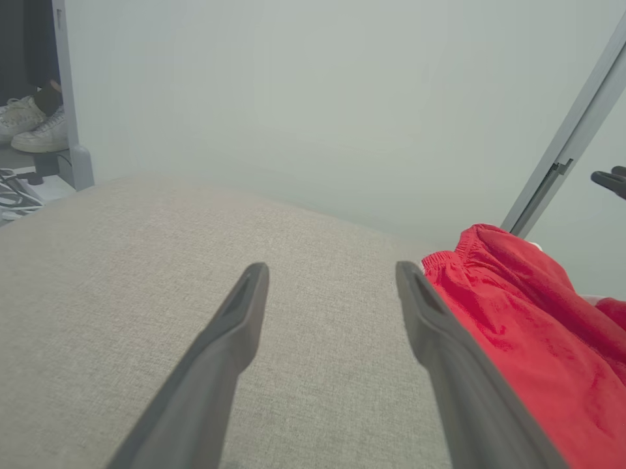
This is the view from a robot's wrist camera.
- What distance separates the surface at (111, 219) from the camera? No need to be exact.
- 33cm
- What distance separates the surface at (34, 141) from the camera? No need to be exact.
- 119cm
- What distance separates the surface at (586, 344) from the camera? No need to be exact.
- 27cm
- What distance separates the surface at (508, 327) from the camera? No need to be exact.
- 27cm
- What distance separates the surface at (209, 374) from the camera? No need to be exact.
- 6cm
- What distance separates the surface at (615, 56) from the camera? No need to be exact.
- 50cm
